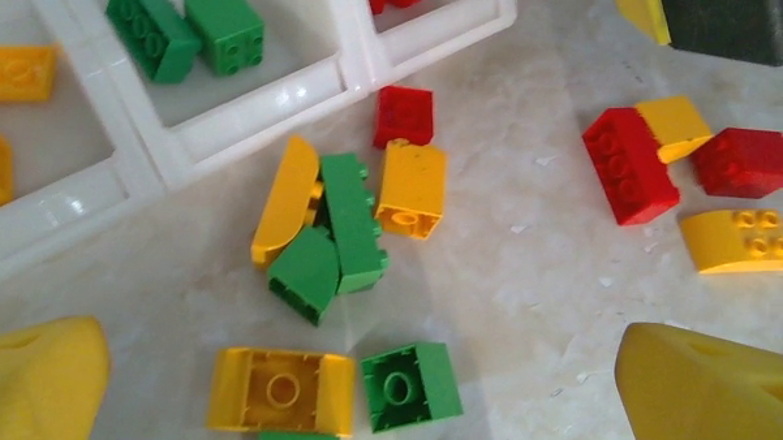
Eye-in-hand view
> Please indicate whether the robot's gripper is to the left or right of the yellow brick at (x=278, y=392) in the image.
right
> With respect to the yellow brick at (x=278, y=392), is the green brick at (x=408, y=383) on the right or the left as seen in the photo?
right
